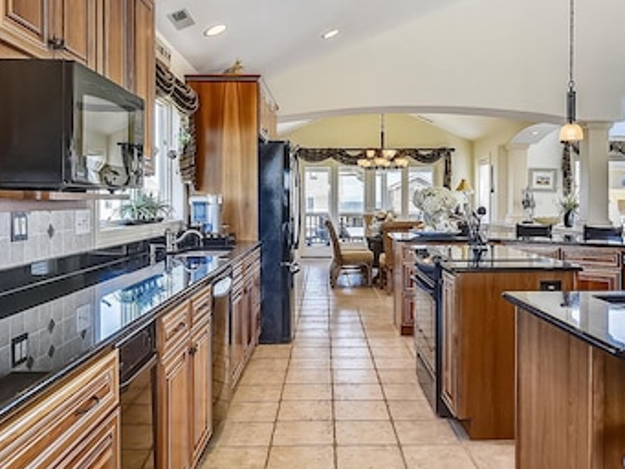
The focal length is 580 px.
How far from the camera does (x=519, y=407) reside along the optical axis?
83.3 inches

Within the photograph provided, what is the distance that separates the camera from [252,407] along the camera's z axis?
11.6 ft

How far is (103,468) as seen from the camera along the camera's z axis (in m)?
1.53

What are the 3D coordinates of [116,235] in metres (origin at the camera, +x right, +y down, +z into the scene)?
(-1.11, 0.00, 3.34)

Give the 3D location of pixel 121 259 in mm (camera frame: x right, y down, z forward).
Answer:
(-1022, 126, 3175)

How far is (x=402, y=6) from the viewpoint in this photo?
213 inches

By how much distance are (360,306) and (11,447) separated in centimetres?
589

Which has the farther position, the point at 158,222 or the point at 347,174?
the point at 347,174

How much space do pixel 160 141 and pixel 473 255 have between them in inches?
93.3

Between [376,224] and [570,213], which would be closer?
[570,213]

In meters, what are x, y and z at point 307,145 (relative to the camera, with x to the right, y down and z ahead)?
(-0.10, -1.86, 11.94)

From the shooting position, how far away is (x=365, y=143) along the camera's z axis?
1204cm

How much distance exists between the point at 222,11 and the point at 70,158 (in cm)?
250

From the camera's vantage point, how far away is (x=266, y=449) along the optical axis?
2.97 meters

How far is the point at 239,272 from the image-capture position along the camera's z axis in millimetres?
3682

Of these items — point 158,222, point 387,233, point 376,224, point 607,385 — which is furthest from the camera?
point 376,224

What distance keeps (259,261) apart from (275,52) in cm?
202

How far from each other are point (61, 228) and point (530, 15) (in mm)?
6034

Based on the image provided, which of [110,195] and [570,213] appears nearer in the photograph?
[110,195]

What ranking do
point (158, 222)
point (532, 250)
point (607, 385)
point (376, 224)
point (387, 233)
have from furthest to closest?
point (376, 224), point (387, 233), point (532, 250), point (158, 222), point (607, 385)

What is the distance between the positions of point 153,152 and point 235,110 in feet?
5.93

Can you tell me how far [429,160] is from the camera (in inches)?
473

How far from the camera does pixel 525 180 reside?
1031cm
